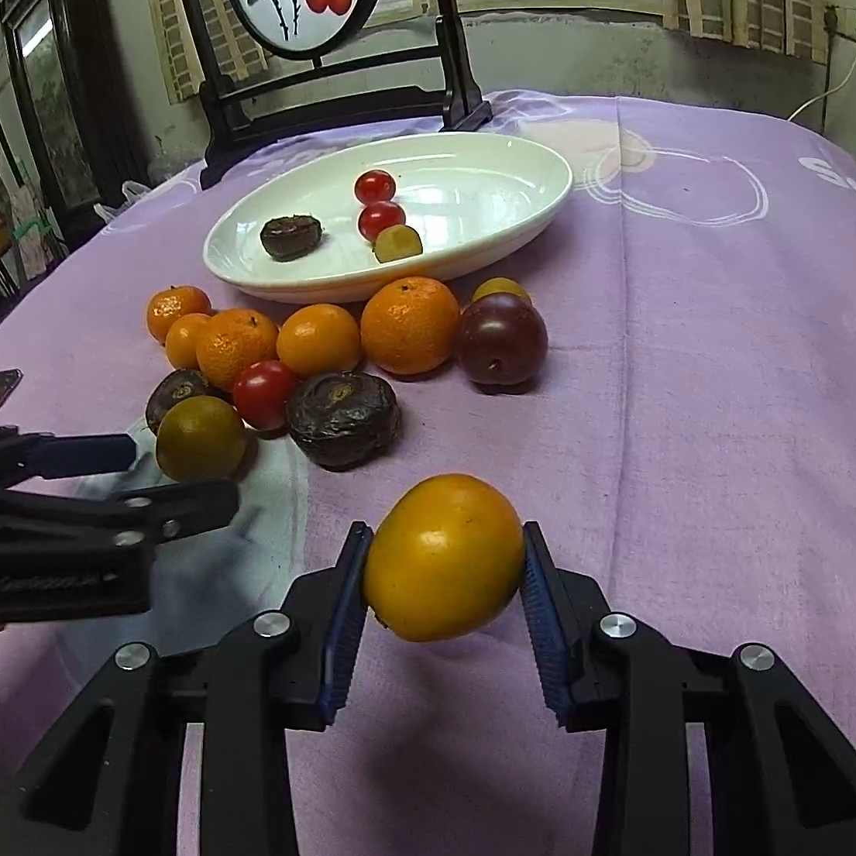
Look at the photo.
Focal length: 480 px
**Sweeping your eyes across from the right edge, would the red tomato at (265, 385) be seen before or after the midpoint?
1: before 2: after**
2

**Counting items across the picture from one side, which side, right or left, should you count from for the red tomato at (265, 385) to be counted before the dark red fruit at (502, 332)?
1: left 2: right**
1

